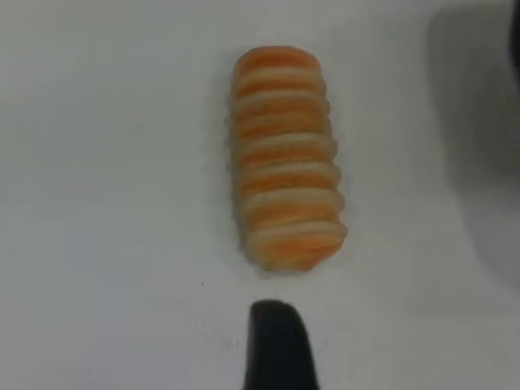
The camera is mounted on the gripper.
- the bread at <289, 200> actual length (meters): 0.145
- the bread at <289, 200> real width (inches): 2.5
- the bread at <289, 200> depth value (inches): 18.2
